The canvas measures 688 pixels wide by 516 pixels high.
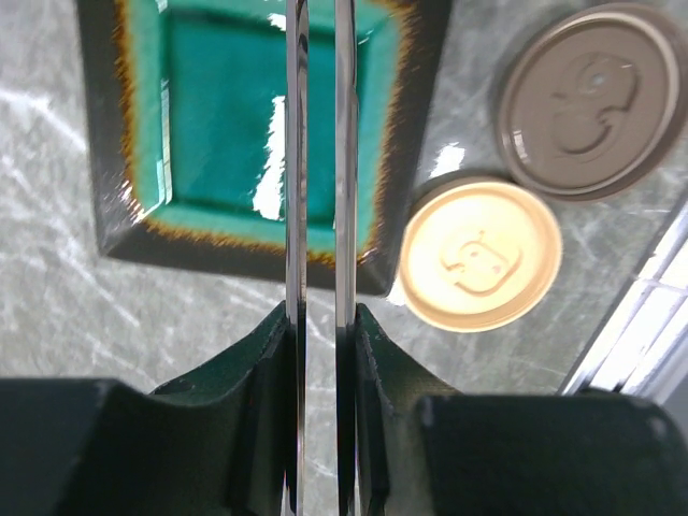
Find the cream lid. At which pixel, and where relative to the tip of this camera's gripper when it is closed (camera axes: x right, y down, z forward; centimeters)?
[481, 255], offset (10.8, -2.2, 16.0)

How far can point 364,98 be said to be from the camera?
25.9cm

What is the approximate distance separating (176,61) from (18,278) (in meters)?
0.222

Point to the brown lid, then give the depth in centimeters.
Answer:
(590,102), 26.4 centimeters

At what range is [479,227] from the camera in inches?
11.81

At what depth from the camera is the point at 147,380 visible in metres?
0.373

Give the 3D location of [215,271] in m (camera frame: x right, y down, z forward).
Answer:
(-0.089, 0.008, 0.296)

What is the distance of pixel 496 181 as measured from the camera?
0.902 ft

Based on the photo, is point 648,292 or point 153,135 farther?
point 648,292

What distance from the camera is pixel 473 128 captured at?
0.910 feet

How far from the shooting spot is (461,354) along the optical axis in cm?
35.5

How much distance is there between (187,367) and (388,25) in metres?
0.307

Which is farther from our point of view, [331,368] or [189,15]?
[331,368]

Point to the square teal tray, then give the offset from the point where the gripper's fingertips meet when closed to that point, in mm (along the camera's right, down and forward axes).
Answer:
(102,161), offset (-147, -81, 116)

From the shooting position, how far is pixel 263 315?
0.342 m

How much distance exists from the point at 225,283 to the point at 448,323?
0.177 metres

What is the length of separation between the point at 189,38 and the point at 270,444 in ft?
0.798

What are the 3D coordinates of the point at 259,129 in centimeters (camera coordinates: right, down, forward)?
(-5.3, -8.4, 27.1)

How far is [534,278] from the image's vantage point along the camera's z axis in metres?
0.311

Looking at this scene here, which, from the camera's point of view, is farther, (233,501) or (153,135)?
(153,135)
